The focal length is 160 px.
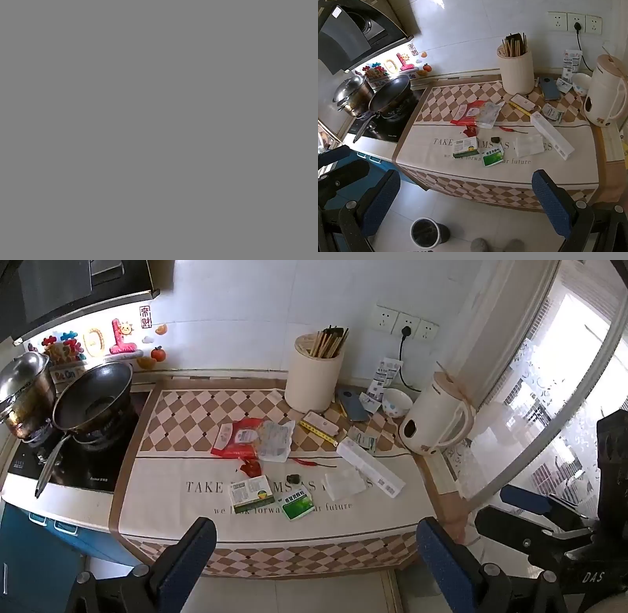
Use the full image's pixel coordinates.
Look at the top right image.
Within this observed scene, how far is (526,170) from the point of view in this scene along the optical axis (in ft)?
1.56

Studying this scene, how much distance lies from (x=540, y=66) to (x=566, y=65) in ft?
0.46

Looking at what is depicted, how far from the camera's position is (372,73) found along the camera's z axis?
1013 millimetres

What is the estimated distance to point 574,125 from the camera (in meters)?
0.51

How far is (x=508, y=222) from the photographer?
3.226 ft

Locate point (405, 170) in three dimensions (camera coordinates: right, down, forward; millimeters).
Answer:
(-318, 210, 684)

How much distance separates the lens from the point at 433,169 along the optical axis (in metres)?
0.58

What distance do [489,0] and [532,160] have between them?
636mm

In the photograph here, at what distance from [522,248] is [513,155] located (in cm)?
84.3

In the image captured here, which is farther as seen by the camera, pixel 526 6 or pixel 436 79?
pixel 436 79

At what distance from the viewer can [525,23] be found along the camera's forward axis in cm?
54.0

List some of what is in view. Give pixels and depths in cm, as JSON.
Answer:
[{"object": "tabletop", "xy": [518, 171], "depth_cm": 48.3}, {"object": "bin", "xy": [425, 232], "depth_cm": 96.8}, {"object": "green packet", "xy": [493, 154], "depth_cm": 54.7}]

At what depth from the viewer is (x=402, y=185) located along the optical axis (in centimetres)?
141.4

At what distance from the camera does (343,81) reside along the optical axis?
3.071ft

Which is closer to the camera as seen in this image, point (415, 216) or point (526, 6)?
point (526, 6)

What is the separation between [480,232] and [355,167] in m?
1.17

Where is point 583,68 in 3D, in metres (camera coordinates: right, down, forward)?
(0.528, -0.271, 0.582)

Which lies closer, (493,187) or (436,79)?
(493,187)
